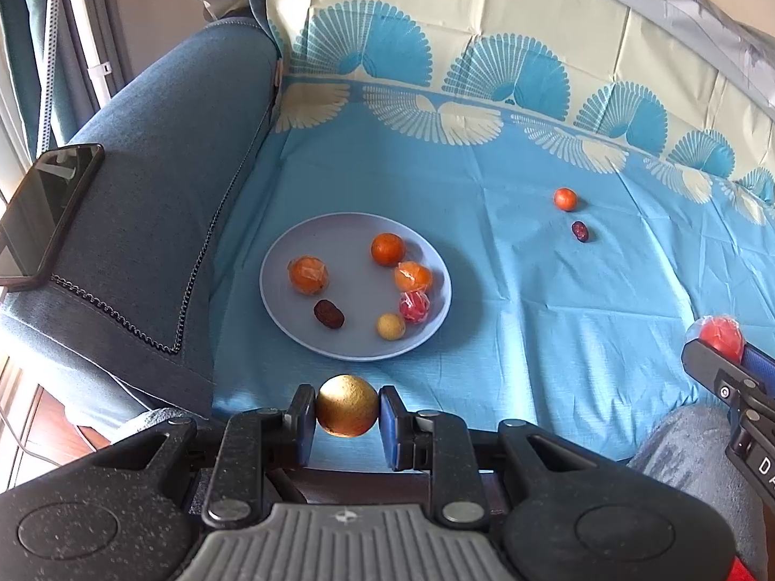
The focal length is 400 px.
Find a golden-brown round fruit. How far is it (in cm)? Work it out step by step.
Pixel: (347, 403)
Edges: (347, 375), (347, 437)
Size in the image = 437 - 375 = 62 px
Physical size ≈ 2.2 cm
Depth = focal length × physical size / size in the image = 400 × 2.2 / 62 = 14.2 cm
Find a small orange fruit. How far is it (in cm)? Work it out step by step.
Pixel: (388, 249)
Edges: (370, 249), (405, 249)
Size in the image = 405 - 370 = 35 px
Physical size ≈ 3.7 cm
Depth = focal length × physical size / size in the image = 400 × 3.7 / 35 = 42.3 cm
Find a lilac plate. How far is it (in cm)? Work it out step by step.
Pixel: (361, 287)
Edges: (260, 287), (451, 287)
Size in the image = 451 - 260 = 191 px
Physical size ≈ 19.4 cm
Depth = focal length × physical size / size in the image = 400 × 19.4 / 191 = 40.6 cm
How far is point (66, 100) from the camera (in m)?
0.61
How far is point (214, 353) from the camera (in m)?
0.34
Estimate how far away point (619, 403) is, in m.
0.35
